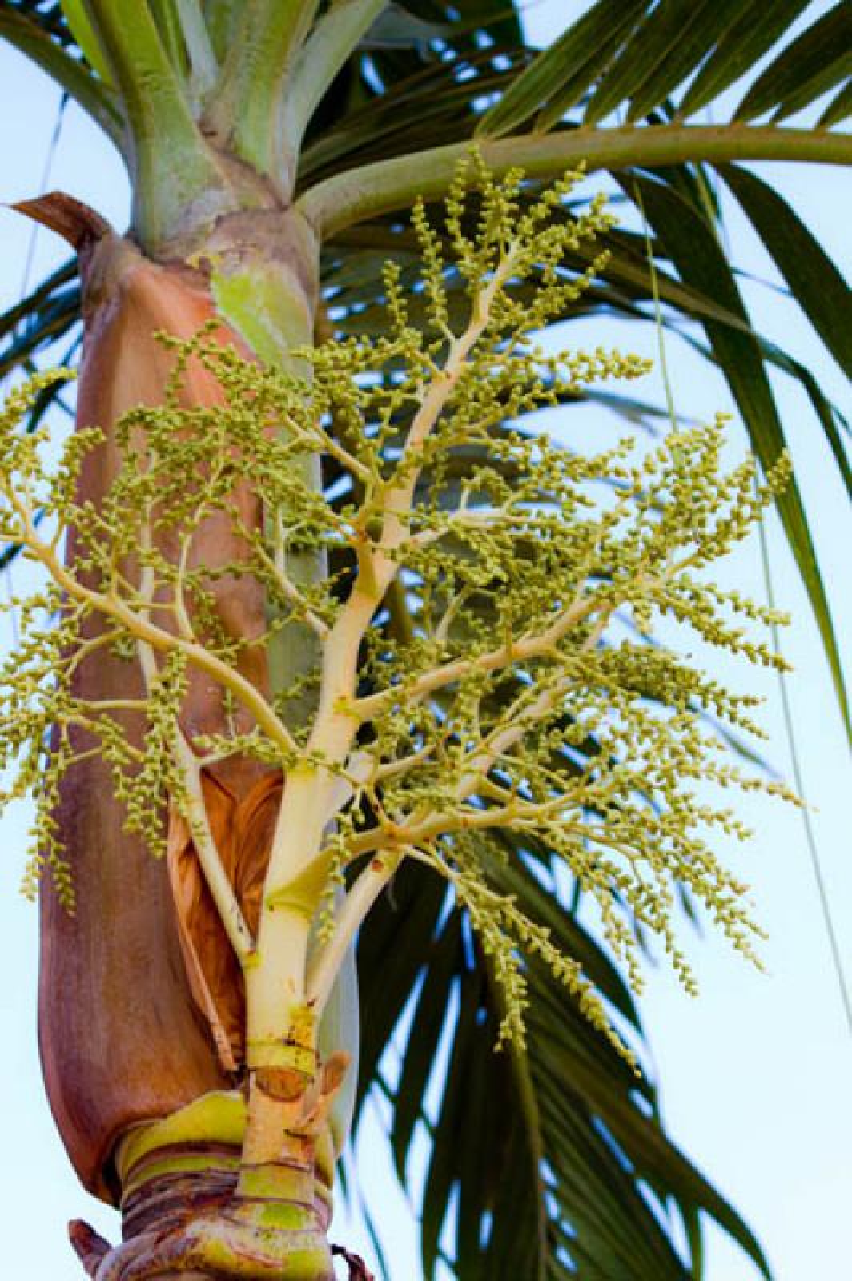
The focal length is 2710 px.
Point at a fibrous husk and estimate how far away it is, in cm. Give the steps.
Position in the image: (124, 895)
Endpoints: (108, 1192), (148, 263)
Apparent size = √((148 − 108)² + (1192 − 263)²) = 930 px
Physical size ≈ 55.0 cm
Distance from the camera = focal length × physical size / apparent size = 2710 × 55.0 / 930 = 160.3 cm
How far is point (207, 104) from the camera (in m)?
2.019
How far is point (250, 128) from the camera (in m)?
1.998
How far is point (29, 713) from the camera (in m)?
1.556
